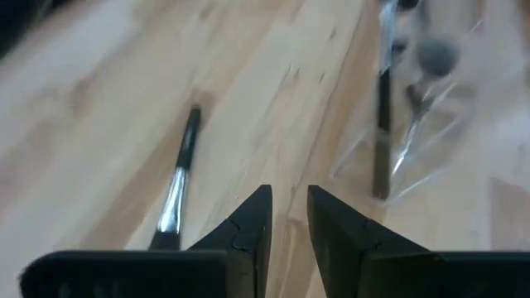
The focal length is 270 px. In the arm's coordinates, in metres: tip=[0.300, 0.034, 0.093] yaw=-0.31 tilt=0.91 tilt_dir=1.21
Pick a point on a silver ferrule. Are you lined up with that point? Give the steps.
Silver ferrule: at (170, 222)
Spot straight below the gripper: (271, 254)
Error right in the image ≈ -0.078 m
Error up in the image ≈ 0.022 m
Image right, in the arm's axes = (cos(yaw), sin(yaw)) = (cos(-0.31), sin(-0.31)) = (0.952, -0.305)
Image up, in the arm's axes = (-sin(yaw), cos(yaw)) = (0.305, 0.952)
Move = error right × image right + error up × image up = -0.078 × (0.952, -0.305) + 0.022 × (0.305, 0.952) = (-0.068, 0.045) m
New position = tip + move = (0.300, 0.034) + (-0.068, 0.045) = (0.232, 0.079) m
Length of the move = √((-0.068)² + 0.045²) = 0.082 m
Lined up (within 0.02 m)? 0.082 ≥ 0.02, so no
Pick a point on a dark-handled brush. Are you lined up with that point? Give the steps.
Dark-handled brush: at (166, 239)
Spot straight below the gripper: (271, 254)
Error right in the image ≈ -0.079 m
Error up in the image ≈ 0.009 m
Image right, in the arm's axes = (cos(yaw), sin(yaw)) = (cos(-0.31), sin(-0.31)) = (0.952, -0.305)
Image up, in the arm's axes = (-sin(yaw), cos(yaw)) = (0.305, 0.952)
Move = error right × image right + error up × image up = -0.079 × (0.952, -0.305) + 0.009 × (0.305, 0.952) = (-0.072, 0.033) m
New position = tip + move = (0.300, 0.034) + (-0.072, 0.033) = (0.228, 0.067) m
Length of the move = √((-0.072)² + 0.033²) = 0.079 m
Lined up (within 0.02 m)? 0.079 ≥ 0.02, so no
